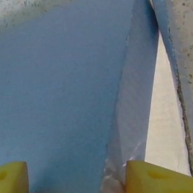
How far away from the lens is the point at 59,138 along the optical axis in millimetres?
103

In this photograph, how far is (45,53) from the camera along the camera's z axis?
150 mm

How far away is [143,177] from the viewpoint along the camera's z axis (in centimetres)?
8.0

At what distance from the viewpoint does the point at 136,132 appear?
0.114 metres

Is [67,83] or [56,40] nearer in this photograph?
[67,83]

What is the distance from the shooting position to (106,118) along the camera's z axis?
0.324ft

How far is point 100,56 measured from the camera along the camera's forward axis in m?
0.124

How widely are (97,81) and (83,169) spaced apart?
0.119 ft

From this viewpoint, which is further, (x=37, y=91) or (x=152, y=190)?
(x=37, y=91)

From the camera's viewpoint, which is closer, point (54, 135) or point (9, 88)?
point (54, 135)

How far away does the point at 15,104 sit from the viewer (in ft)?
0.435

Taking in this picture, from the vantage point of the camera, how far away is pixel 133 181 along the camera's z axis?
0.281 ft

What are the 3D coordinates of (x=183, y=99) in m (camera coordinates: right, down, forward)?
(0.050, 0.001, 0.173)

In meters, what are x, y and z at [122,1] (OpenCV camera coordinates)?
(0.013, -0.049, 0.146)

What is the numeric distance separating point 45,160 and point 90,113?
0.023m

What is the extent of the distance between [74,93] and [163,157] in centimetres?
9.5

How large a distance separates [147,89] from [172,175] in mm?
56
